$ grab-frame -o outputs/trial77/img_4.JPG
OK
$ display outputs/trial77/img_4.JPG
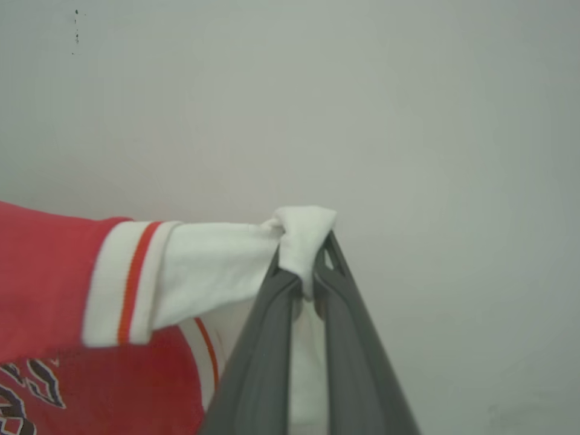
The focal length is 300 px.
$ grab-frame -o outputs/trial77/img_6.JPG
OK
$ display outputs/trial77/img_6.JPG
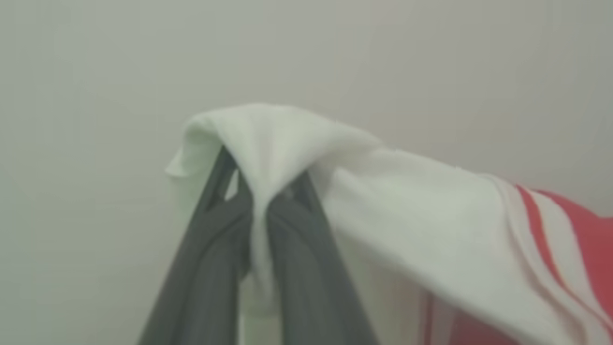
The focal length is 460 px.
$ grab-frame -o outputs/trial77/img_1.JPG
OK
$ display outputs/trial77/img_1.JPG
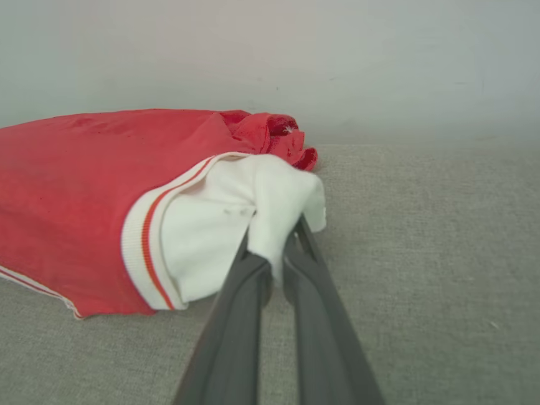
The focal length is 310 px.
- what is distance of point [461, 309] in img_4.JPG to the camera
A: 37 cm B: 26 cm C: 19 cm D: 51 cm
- A
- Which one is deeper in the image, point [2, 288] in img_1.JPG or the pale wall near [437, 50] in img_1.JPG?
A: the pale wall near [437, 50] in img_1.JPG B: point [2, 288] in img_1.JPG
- A
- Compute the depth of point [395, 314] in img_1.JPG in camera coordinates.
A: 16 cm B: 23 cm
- A
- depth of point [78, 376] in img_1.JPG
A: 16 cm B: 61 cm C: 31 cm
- A
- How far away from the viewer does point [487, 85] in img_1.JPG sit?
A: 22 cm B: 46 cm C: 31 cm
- C
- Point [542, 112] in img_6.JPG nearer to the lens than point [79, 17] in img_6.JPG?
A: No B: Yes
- A
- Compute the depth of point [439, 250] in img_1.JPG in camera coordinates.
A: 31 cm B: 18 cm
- B
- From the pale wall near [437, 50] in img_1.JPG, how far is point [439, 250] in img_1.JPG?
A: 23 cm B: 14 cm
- A
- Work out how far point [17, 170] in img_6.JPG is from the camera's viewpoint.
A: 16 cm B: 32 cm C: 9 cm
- B
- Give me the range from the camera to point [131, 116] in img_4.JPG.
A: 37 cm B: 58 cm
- A
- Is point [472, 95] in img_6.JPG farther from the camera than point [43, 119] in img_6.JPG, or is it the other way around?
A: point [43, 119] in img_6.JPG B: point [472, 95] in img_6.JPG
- B
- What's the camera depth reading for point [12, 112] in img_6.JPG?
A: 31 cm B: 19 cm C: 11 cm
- A
